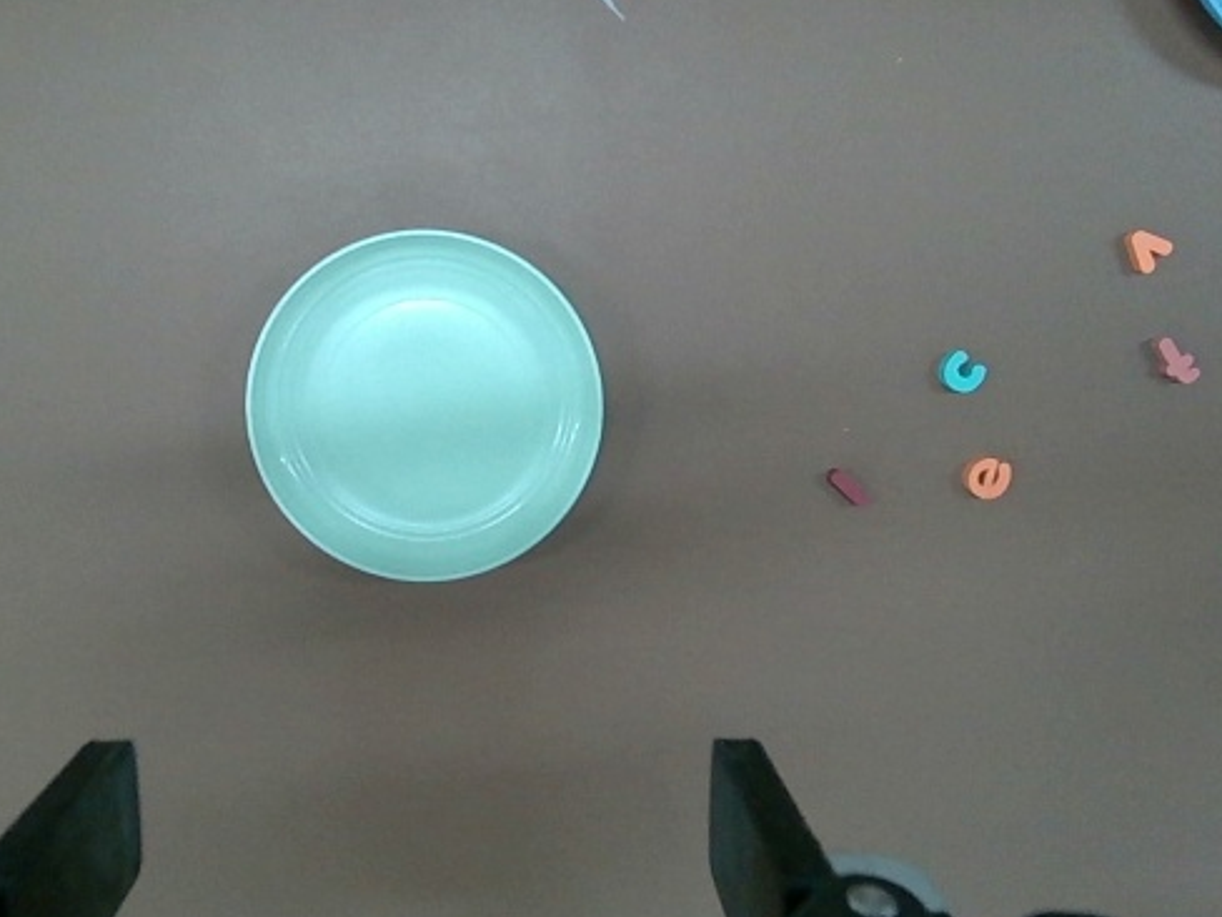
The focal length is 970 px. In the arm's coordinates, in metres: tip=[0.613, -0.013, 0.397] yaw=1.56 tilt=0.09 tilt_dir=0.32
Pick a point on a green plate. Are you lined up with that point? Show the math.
Green plate: at (424, 407)
Where the gripper would land: (450, 384)
Error right in the picture ~ -0.016 m
Error up in the picture ~ -0.013 m
Picture right, in the arm's axes = (cos(yaw), sin(yaw)) = (cos(1.56), sin(1.56)) = (0.011, 1.000)
Picture up, in the arm's axes = (-sin(yaw), cos(yaw)) = (-1.000, 0.011)
Move = error right * picture right + error up * picture up = -0.016 * (0.011, 1.000) + (-0.013) * (-1.000, 0.011) = (0.013, -0.016) m
Goal = tip + move = (0.613, -0.013) + (0.013, -0.016) = (0.626, -0.029) m
Length of the move = sqrt(0.013**2 + (-0.016)**2) = 0.021 m
Lined up (within 0.02 m)? 0.021 >= 0.02, so no
